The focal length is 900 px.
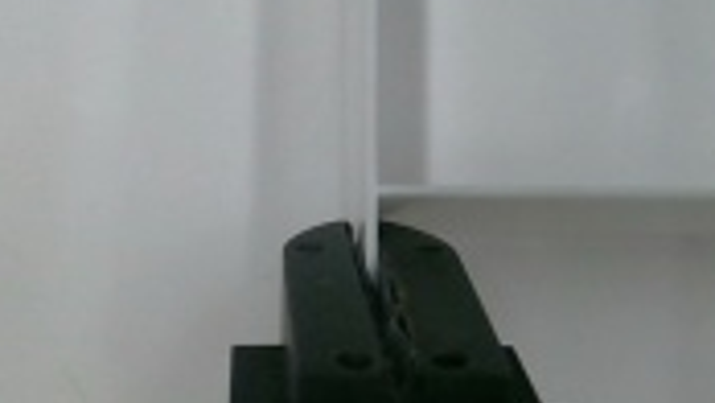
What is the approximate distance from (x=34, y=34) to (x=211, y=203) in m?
0.05

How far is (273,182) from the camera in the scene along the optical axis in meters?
0.18

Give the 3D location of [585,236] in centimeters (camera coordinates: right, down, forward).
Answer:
(4.5, 0.7, 18.3)

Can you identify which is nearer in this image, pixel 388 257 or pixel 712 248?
pixel 388 257

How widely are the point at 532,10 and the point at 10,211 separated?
0.380 ft

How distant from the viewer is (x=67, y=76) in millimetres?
183

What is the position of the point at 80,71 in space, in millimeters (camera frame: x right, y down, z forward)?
(-58, -27, 183)

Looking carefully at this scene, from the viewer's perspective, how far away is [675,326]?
183 mm

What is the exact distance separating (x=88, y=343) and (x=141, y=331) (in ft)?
0.04

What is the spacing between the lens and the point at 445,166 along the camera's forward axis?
0.18m

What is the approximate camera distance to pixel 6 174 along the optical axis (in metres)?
0.18

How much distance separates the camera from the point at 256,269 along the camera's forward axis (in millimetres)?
177

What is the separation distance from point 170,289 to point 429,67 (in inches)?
2.75

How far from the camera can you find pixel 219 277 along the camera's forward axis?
0.18 m

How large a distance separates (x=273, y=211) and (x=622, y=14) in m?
0.08

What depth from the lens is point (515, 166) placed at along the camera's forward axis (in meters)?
0.19

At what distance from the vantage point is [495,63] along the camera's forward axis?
19.0 cm

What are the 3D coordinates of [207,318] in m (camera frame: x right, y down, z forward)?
(-0.030, 0.023, 0.175)

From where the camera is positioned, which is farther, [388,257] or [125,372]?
[125,372]

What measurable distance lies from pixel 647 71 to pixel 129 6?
0.358 feet
